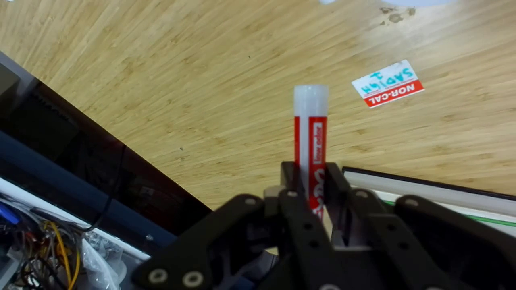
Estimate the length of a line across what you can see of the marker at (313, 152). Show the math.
Actual size ~ 1.6 cm
Opposite edges: (294, 152), (325, 152)
Size in the image = 325 - 294 = 31 px
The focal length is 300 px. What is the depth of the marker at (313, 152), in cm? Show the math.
Distance from the camera = focal length * actual size / size in the image = 300 * 1.6 / 31 = 15.5 cm
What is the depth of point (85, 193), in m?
0.627
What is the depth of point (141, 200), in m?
1.161
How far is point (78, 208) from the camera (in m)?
0.600
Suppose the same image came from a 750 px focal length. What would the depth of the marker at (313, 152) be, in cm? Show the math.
Distance from the camera = focal length * actual size / size in the image = 750 * 1.6 / 31 = 38.7 cm
